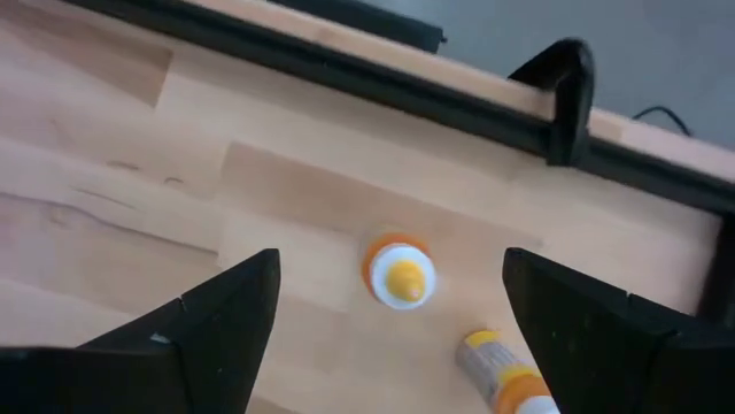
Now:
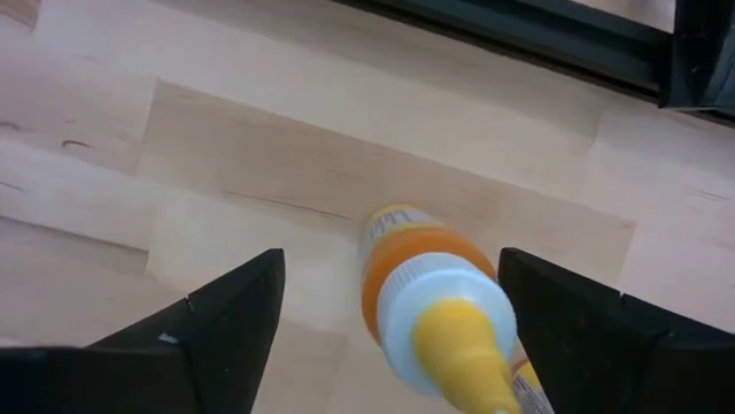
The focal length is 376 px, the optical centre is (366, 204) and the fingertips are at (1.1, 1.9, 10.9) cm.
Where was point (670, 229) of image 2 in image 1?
[565, 243]
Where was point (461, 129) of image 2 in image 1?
[424, 175]
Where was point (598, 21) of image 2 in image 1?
[507, 112]
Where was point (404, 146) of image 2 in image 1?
[388, 186]
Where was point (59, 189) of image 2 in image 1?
[161, 209]
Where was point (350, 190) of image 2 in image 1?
[353, 214]
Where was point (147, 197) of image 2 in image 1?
[220, 216]
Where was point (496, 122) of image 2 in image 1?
[446, 171]
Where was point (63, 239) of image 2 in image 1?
[161, 243]
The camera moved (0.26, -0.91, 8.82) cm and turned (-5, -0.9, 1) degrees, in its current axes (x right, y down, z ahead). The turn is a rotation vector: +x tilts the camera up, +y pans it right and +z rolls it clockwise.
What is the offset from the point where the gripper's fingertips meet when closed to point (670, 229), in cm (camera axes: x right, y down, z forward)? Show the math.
Same point in image 1: (565, 243)
Lens distortion: small
Corrected for the turn = (565, 243) rotated by (5, 0.9, -1) degrees = (572, 207)
Parallax in x = 572 - 670 = -98 px
Pixels from centre = 572 - 366 = 206 px
Depth = (focal length × move right - pixels from centre × move ahead) / parallax = (376 × 0.26 - 206 × 8.82) / (-98) = (97.76 - 1816.92) / (-98) = -1719.16 / (-98) = 17.5 cm
Right of the camera ≈ 14.4 cm
Down from the camera ≈ 1.2 cm
From the fingertips = (right, down, depth) - fingertips = (14.4, 1.2, 17.5) - (1.1, 1.9, 10.9) = (13.3, -0.7, 6.6) cm
Between the fingers? no
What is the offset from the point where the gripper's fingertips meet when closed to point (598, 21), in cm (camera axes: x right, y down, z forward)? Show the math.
Same point in image 1: (507, 112)
Lens distortion: small
Corrected for the turn = (507, 112) rotated by (5, 0.9, -1) degrees = (516, 73)
Parallax in x = 516 - 598 = -82 px
Pixels from centre = 516 - 366 = 150 px
Depth = (focal length × move right - pixels from centre × move ahead) / parallax = (376 × 0.26 - 150 × 8.82) / (-82) = (97.76 - 1323) / (-82) = -1225.24 / (-82) = 14.9 cm
Right of the camera ≈ 9.4 cm
Down from the camera ≈ -7.4 cm
From the fingertips = (right, down, depth) - fingertips = (9.4, -7.4, 14.9) - (1.1, 1.9, 10.9) = (8.3, -9.3, 4.0) cm
Between the fingers? no
